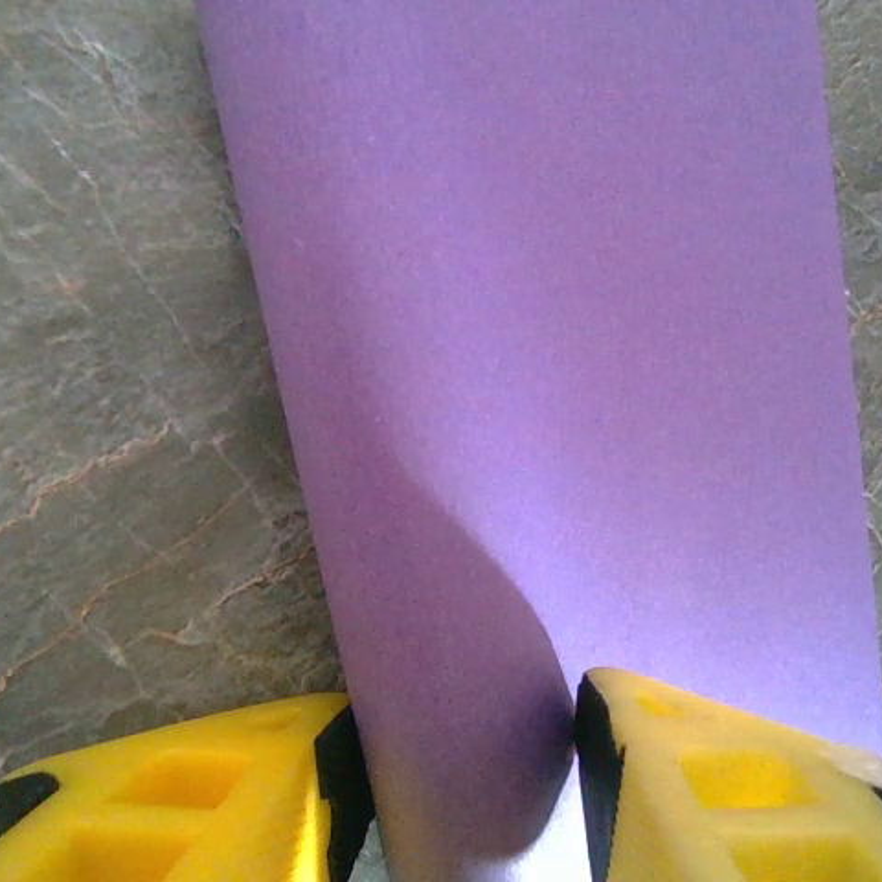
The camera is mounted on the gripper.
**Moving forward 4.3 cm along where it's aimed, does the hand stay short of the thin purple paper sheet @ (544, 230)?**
no

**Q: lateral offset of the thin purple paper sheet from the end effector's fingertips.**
1.2 cm to the right

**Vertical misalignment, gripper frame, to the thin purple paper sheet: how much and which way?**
5.6 cm up

